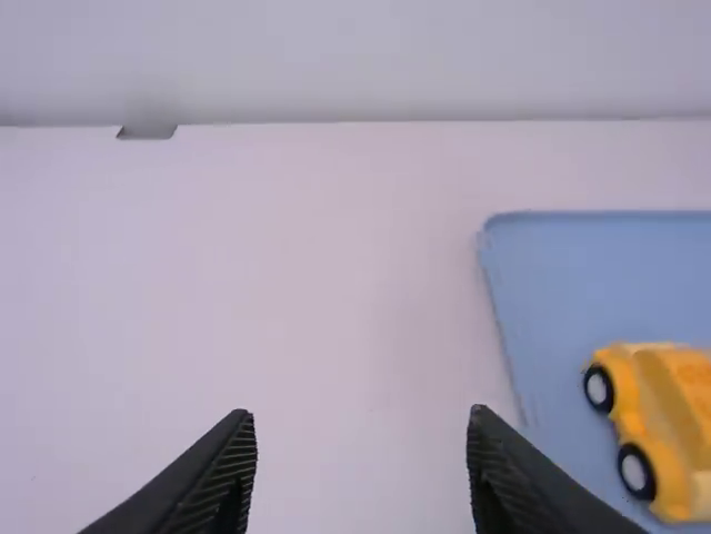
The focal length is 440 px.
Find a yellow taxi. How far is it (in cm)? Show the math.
Pixel: (656, 428)
Edges: (646, 343), (646, 503)
Span in the image = 503 − 343 = 160 px
Actual span ≈ 8.4 cm
Depth = focal length × actual span ÷ span in the image = 440 × 8.4 ÷ 160 = 23.1 cm
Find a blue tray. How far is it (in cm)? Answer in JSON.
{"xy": [554, 267], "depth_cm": 35.1}
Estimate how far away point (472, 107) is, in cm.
51.3
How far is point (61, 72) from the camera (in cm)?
49.3
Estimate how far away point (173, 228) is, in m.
0.393
